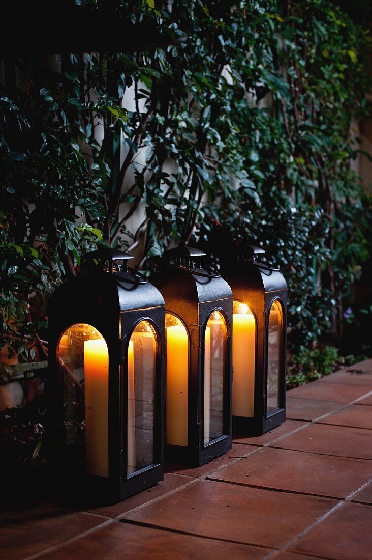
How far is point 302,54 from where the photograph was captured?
7.00 meters

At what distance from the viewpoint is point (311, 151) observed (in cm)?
686

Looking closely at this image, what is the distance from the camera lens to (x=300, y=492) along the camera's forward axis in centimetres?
298

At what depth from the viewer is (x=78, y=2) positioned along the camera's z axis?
141 inches

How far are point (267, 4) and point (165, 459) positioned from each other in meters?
4.07

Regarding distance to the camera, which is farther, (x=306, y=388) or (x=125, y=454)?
(x=306, y=388)

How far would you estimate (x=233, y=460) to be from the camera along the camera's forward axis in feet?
11.2

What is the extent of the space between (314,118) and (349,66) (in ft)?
3.77

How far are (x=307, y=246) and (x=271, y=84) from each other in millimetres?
1489

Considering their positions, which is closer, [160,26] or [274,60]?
[160,26]

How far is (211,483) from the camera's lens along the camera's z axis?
3.09m

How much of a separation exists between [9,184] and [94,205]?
50cm

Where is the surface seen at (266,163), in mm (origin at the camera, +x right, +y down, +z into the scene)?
(783, -1128, 6113)

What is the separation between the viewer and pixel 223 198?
5.80 metres

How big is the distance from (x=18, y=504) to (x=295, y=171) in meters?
4.55

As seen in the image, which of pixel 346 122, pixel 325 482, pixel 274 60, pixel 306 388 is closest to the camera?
pixel 325 482

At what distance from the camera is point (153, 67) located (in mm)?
4348

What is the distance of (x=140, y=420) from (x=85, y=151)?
199 centimetres

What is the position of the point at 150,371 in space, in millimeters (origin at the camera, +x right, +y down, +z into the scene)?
(-171, 437, 2996)

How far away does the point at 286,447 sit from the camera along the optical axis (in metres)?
3.67

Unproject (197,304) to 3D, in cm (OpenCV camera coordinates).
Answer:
(6, 13, 322)

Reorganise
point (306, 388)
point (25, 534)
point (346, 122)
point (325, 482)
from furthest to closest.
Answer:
point (346, 122) > point (306, 388) > point (325, 482) > point (25, 534)

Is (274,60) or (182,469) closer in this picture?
(182,469)
